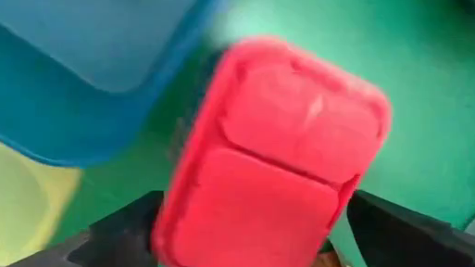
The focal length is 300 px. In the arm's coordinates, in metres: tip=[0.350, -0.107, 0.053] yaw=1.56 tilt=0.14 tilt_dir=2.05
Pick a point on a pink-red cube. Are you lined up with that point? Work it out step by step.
Pink-red cube: pixel (269, 164)
Going straight down, the gripper lands at: (262, 203)
Gap right in the picture ≈ -0.006 m (measured parallel to the ground, though from here the point appears right of the landing spot)
Gap up in the picture ≈ 0.027 m
Picture right, in the arm's axes = (cos(yaw), sin(yaw)) = (cos(1.56), sin(1.56)) = (0.011, 1.000)
Picture up, in the arm's axes = (-sin(yaw), cos(yaw)) = (-1.000, 0.011)
Move = gap right × picture right + gap up × picture up = -0.006 × (0.011, 1.000) + 0.027 × (-1.000, 0.011) = (-0.027, -0.006) m
New position = tip + move = (0.350, -0.107) + (-0.027, -0.006) = (0.323, -0.113) m
Distance to move = √((-0.027)² + (-0.006)²) = 0.028 m
Lined up (within 0.02 m)? 0.028 ≥ 0.02, so no
